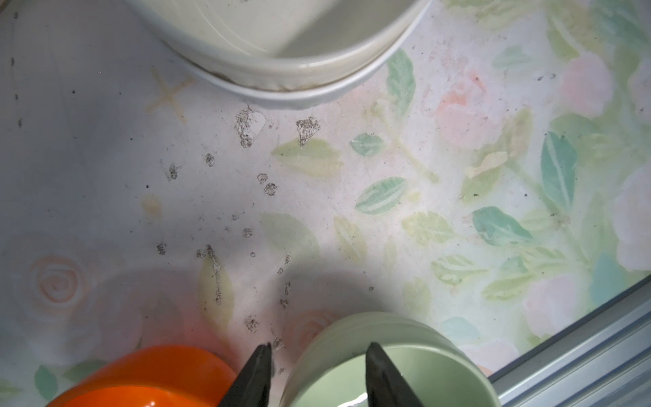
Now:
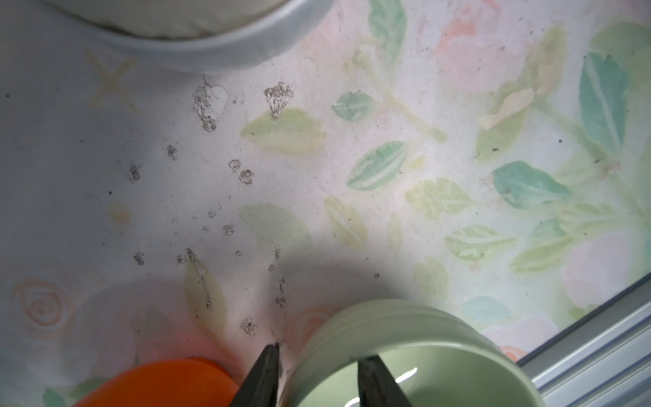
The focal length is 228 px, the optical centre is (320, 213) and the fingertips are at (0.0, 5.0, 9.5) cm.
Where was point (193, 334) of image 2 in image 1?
[198, 325]
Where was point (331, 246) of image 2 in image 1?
[334, 257]
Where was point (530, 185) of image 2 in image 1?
[501, 226]
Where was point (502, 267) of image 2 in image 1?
[476, 293]
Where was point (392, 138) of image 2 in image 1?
[395, 174]
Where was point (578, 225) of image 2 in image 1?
[537, 265]
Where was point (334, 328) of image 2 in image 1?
[336, 331]
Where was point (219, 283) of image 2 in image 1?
[231, 279]
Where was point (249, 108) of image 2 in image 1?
[282, 133]
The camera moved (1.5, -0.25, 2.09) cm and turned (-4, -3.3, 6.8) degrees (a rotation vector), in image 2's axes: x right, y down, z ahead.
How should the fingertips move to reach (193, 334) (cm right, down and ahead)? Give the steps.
Match in image 1: (198, 325)
Lens distortion: small
Corrected for the turn = (198, 325) rotated by (4, 3.3, -6.8) degrees = (230, 315)
Disparity in x = 230 - 193 = 37 px
Pixels from centre = 230 - 320 = -90 px
Depth = (focal length * move right - pixels from centre * move ahead) / disparity = (228 * 1.5 - (-90) * 2.09) / 37 = (342 - (-188.1)) / 37 = 530.1 / 37 = 14.3 cm
Right of the camera ≈ -8.0 cm
Down from the camera ≈ 7.1 cm
Offset = (right, down, depth) - fingertips = (-8.0, 7.1, 14.3) - (0.0, 5.0, 9.5) = (-8.0, 2.1, 4.8) cm
Would the fingertips close on that exact spot? no
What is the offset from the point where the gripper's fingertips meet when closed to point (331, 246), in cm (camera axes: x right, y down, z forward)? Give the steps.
Match in image 1: (334, 257)
Lens distortion: small
Corrected for the turn = (334, 257) rotated by (4, 3.3, -6.8) degrees = (351, 238)
Disparity in x = 351 - 331 = 20 px
Pixels from centre = 351 - 320 = 31 px
Depth = (focal length * move right - pixels from centre * move ahead) / disparity = (228 * 1.5 - 31 * 2.09) / 20 = (342 - 64.79) / 20 = 277.21 / 20 = 13.9 cm
Right of the camera = (x - centre x) * depth / focal length = (331 - 320) * 13.9 / 228 = 0.7 cm
Down from the camera = (y - centre y) * depth / focal length = (246 - 213) * 13.9 / 228 = 2.0 cm
Offset = (right, down, depth) - fingertips = (0.7, 2.0, 13.9) - (0.0, 5.0, 9.5) = (0.7, -3.0, 4.4) cm
Would the fingertips close on that exact spot? no
